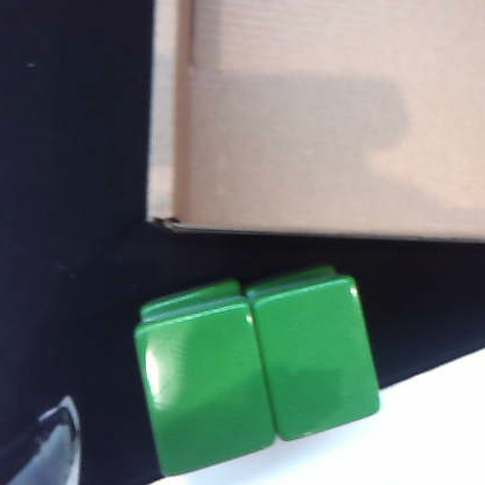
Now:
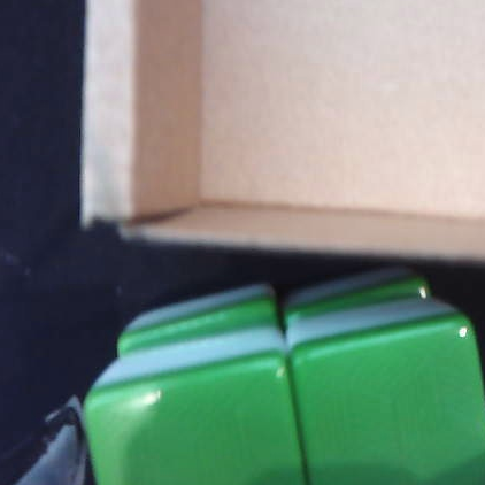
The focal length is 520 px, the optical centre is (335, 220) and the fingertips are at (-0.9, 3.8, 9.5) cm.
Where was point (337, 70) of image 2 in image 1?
[277, 141]
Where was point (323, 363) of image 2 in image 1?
[272, 305]
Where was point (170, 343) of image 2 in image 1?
[179, 306]
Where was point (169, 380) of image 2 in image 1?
[182, 318]
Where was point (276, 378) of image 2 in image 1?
[245, 314]
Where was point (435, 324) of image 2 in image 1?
[336, 280]
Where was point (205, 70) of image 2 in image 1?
[191, 144]
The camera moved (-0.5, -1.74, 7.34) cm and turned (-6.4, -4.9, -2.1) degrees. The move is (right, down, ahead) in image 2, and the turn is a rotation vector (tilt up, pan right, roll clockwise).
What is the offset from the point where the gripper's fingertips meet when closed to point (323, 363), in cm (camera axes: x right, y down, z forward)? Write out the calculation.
Same point in image 1: (272, 305)
Lens distortion: small
Corrected for the turn = (272, 305) rotated by (6.4, 4.9, 2.1) degrees = (315, 244)
Disparity in y = 244 − 363 = -119 px
Pixels from centre = 244 − 220 = 24 px
Depth = (focal length × move down − pixels from centre × move ahead) ÷ disparity = (520 × (-1.74) − 24 × 7.34) ÷ (-119) = (-904.8 − 176.16) ÷ (-119) = -1080.96 ÷ (-119) = 9.1 cm
Right of the camera = (x − centre x) × depth ÷ focal length = (323 − 335) × 9.1 ÷ 520 = -0.2 cm
Down from the camera = (y − centre y) × depth ÷ focal length = (363 − 220) × 9.1 ÷ 520 = 2.5 cm
Offset = (right, down, depth) − fingertips = (-0.2, 2.5, 9.1) − (-0.9, 3.8, 9.5) = (0.7, -1.3, -0.4) cm
Between the fingers? maybe
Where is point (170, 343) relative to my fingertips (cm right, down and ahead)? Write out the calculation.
Same point in image 1: (179, 306)
Lens distortion: small
Corrected for the turn = (179, 306) rotated by (6.4, 4.9, 2.1) degrees = (226, 241)
Disparity in y = 241 − 343 = -102 px
Pixels from centre = 241 − 220 = 21 px
Depth = (focal length × move down − pixels from centre × move ahead) ÷ disparity = (520 × (-1.74) − 21 × 7.34) ÷ (-102) = (-904.8 − 154.14) ÷ (-102) = -1058.94 ÷ (-102) = 10.4 cm
Right of the camera = (x − centre x) × depth ÷ focal length = (170 − 335) × 10.4 ÷ 520 = -3.3 cm
Down from the camera = (y − centre y) × depth ÷ focal length = (343 − 220) × 10.4 ÷ 520 = 2.5 cm
Offset = (right, down, depth) − fingertips = (-3.3, 2.5, 10.4) − (-0.9, 3.8, 9.5) = (-2.4, -1.3, 0.9) cm
Between the fingers? maybe
